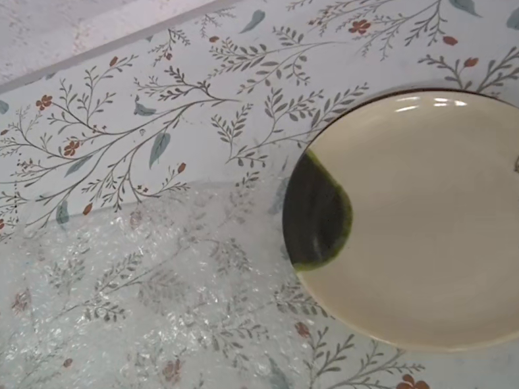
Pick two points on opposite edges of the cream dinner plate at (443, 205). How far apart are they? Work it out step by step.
Real span ≈ 14.7 cm
Edges: (441, 90), (441, 351)
Apparent span = 351 - 90 = 261 px
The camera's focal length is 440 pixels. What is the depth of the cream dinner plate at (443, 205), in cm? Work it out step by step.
Distance = focal length · real span / apparent span = 440 · 14.7 / 261 = 24.8 cm
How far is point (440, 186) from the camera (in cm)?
26.9
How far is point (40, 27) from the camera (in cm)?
46.9
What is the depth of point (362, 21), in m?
0.348
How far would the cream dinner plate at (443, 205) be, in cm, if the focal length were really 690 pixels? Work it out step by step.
Distance = focal length · real span / apparent span = 690 · 14.7 / 261 = 38.9 cm
